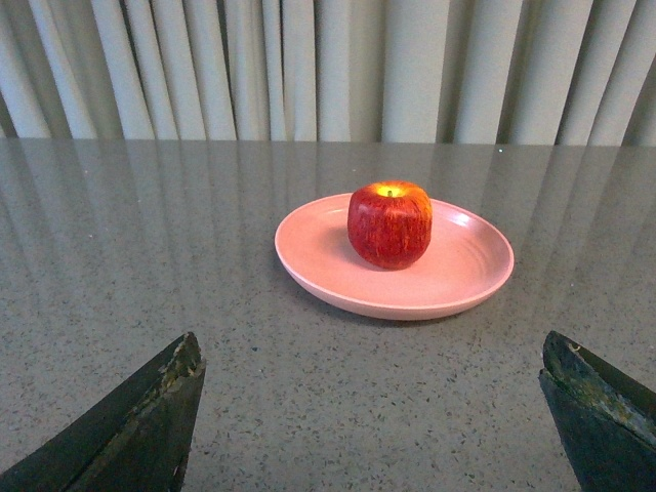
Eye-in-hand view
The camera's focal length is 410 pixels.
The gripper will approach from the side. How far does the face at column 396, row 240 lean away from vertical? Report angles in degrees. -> 3 deg
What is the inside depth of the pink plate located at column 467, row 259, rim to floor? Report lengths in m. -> 0.023 m
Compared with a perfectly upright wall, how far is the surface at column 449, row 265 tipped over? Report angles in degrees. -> 85 deg
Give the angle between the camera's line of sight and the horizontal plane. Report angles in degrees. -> 29 deg
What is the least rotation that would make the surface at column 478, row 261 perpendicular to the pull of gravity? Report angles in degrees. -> 26 deg
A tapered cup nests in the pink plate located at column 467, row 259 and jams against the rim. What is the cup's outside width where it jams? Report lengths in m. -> 0.185 m
